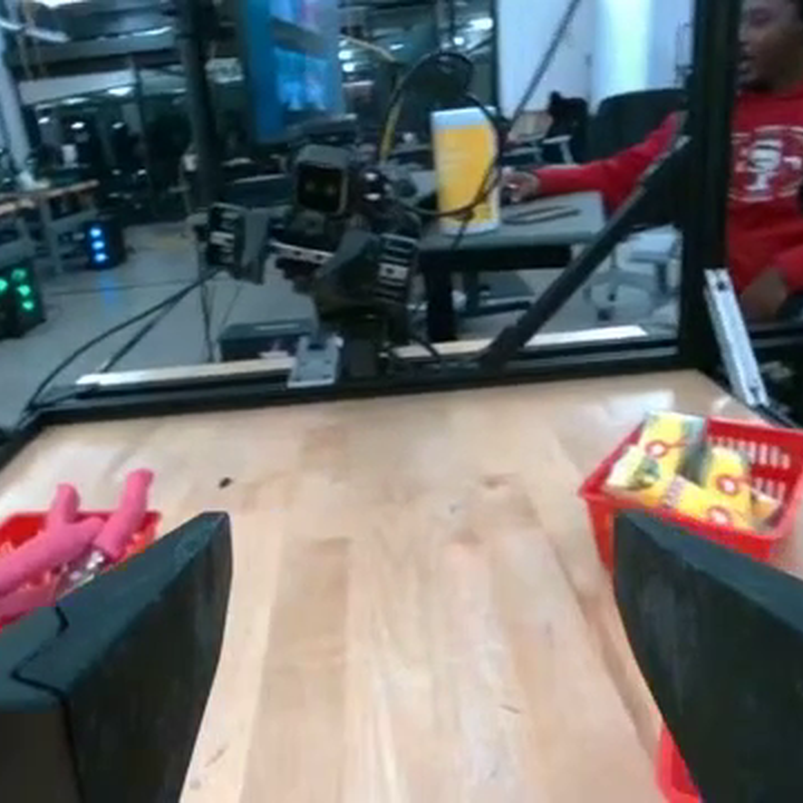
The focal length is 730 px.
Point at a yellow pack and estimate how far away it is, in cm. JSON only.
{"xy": [670, 436], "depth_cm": 46.1}
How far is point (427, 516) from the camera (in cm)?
54.2
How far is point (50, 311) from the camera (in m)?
5.043
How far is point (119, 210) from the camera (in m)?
5.151
